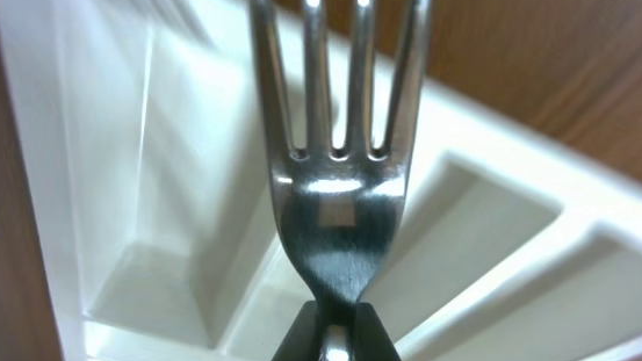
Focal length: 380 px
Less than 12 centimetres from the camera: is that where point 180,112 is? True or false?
false
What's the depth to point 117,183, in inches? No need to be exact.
approx. 9 inches
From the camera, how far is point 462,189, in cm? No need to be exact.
approx. 21 centimetres
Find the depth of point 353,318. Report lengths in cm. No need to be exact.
approx. 8 centimetres
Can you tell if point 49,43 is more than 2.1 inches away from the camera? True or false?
true
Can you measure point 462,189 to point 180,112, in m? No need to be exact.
approx. 0.16 metres
